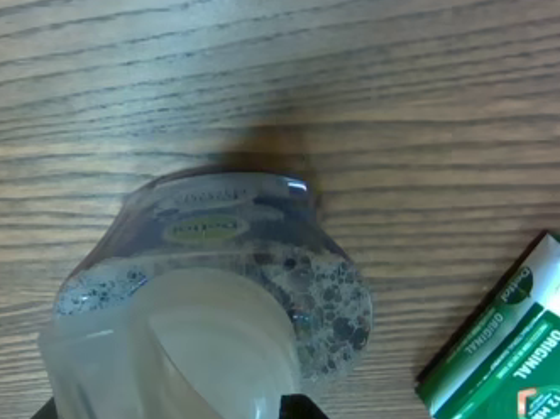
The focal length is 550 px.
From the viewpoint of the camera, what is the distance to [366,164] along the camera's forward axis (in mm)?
230

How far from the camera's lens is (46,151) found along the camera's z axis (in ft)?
0.712

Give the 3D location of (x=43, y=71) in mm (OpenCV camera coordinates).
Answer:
(-94, -56, 208)

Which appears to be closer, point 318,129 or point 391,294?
point 318,129

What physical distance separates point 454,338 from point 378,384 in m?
0.039

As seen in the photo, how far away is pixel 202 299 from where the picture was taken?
0.114m

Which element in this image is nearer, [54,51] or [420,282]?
[54,51]

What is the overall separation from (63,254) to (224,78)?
0.103 metres

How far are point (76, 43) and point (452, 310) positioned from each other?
0.192 metres

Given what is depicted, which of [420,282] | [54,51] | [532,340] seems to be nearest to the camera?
[54,51]

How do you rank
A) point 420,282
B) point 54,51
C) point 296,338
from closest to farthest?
point 296,338 → point 54,51 → point 420,282

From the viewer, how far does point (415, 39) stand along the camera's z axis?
0.218 m

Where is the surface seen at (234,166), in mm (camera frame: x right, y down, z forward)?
(-19, -18, 225)

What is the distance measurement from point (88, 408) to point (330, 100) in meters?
0.164

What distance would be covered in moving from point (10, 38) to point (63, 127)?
0.132ft

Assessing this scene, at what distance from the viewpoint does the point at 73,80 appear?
0.210m

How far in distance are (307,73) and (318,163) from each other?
0.036m

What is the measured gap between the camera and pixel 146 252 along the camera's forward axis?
0.132m

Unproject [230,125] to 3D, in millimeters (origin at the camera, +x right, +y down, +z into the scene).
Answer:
(-20, -33, 221)

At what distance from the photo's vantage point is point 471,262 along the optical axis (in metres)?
0.246

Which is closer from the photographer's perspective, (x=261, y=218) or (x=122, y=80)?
(x=261, y=218)

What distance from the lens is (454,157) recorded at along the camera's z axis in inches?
9.13

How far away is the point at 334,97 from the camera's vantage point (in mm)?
221
